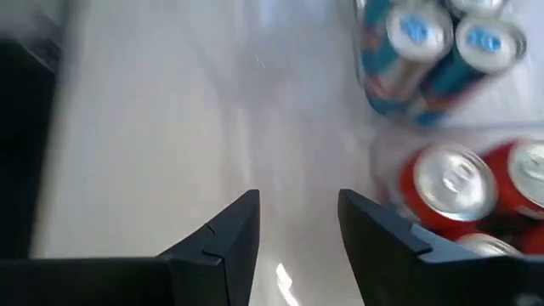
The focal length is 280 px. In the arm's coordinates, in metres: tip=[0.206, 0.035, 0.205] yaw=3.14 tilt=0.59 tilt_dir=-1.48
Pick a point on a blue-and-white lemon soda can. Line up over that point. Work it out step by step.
Blue-and-white lemon soda can: pixel (414, 42)
Where the gripper would land: (298, 213)
Gap right in the image ≈ 0.088 m
Gap up in the image ≈ 0.122 m
Image right, in the arm's axes = (cos(yaw), sin(yaw)) = (cos(3.14), sin(3.14)) = (-1.000, 0.002)
Image up, in the arm's axes = (-sin(yaw), cos(yaw)) = (-0.002, -1.000)
Move = gap right · image right + gap up · image up = 0.088 · (-1.000, 0.002) + 0.122 · (-0.002, -1.000) = (-0.088, -0.122) m
Target = tip + move = (0.206, 0.035) + (-0.088, -0.122) = (0.118, -0.087) m
Length of the move = √((-0.088)² + (-0.122)²) = 0.150 m
Lined up before moving (within 0.02 m)? 0.150 ≥ 0.02, so no
